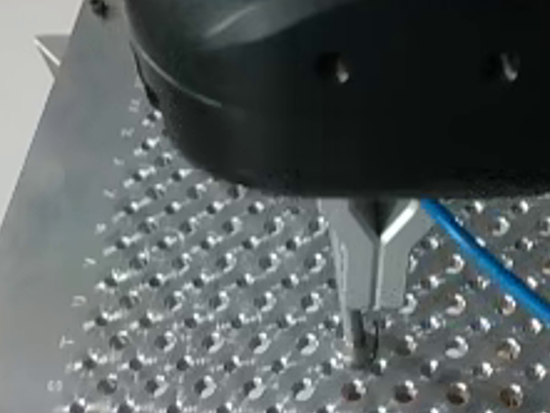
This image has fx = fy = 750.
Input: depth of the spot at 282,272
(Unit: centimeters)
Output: 33.0 cm
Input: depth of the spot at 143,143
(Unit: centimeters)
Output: 38.9 cm
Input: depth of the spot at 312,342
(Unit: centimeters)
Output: 31.0 cm
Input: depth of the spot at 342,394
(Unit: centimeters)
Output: 29.2 cm
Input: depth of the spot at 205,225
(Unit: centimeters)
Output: 35.1 cm
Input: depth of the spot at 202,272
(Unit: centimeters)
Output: 33.6 cm
